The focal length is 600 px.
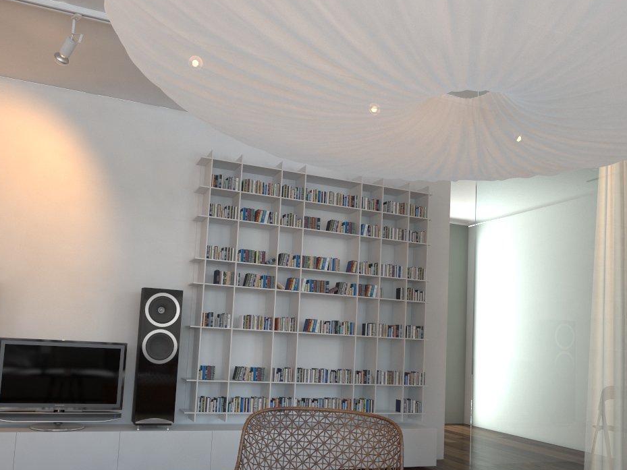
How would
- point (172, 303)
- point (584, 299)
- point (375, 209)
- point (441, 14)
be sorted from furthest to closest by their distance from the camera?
1. point (375, 209)
2. point (172, 303)
3. point (584, 299)
4. point (441, 14)

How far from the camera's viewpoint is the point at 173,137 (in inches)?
189

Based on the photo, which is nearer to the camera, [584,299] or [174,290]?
[584,299]

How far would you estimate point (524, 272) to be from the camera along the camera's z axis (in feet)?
8.80

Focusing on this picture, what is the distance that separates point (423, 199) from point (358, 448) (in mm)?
2258

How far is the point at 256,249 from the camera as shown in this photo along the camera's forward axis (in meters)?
4.92

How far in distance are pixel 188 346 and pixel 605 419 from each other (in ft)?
10.4

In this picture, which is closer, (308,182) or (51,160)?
(51,160)

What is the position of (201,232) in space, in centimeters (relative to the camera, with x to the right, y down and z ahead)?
(-89, -2, 474)

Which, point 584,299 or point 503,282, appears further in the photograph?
point 503,282

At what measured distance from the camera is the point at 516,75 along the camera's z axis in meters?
1.01

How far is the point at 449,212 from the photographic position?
18.8 ft

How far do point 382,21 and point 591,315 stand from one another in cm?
183

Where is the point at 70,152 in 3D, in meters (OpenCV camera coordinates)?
(-1.80, -0.61, 4.48)

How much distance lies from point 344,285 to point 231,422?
1437mm

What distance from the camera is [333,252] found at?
17.0 ft

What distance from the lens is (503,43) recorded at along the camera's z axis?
92cm

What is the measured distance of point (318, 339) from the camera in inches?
197

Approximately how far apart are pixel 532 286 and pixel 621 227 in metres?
0.49

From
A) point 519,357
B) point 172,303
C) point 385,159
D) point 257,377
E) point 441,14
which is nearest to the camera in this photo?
point 441,14

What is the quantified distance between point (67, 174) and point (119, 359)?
1420 mm

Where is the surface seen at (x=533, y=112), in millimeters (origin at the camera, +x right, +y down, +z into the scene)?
(437, -243, 1214)

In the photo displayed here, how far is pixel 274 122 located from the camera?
1.30 m
